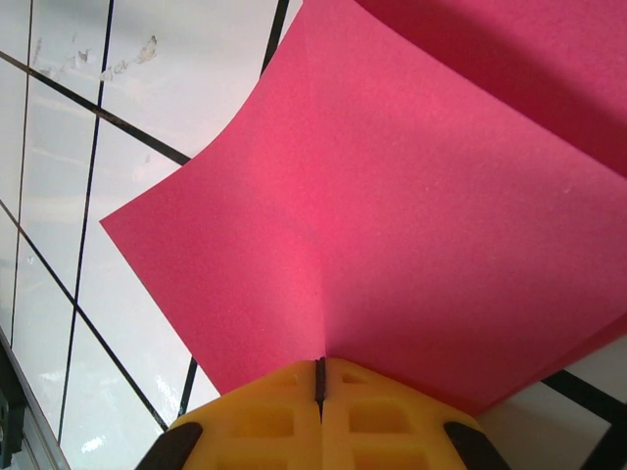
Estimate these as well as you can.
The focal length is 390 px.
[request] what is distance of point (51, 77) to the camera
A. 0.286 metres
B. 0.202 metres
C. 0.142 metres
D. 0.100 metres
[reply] B
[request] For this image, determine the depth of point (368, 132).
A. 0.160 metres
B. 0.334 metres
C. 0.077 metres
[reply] C
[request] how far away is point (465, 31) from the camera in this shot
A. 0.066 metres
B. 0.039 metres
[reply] A
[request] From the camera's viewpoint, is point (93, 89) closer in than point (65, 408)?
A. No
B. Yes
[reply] B
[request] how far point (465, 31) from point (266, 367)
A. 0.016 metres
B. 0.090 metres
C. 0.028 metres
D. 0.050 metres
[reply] B
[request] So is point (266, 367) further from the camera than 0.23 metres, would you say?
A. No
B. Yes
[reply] A
